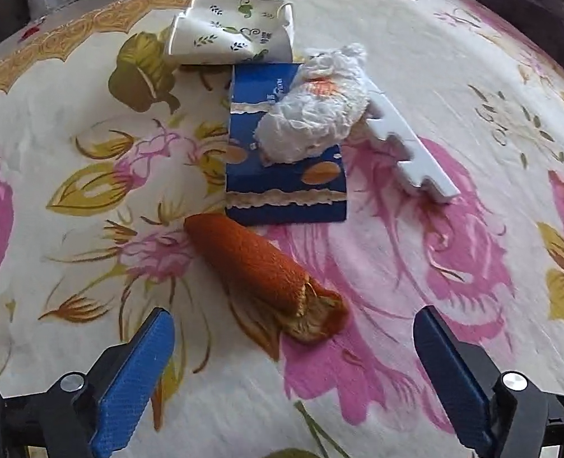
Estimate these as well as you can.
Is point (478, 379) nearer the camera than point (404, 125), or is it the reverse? point (478, 379)
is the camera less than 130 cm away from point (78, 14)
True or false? true
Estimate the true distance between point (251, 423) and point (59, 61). 31.1 cm
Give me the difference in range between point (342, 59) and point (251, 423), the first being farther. 4.1 cm
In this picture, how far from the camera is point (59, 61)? 23.2 cm
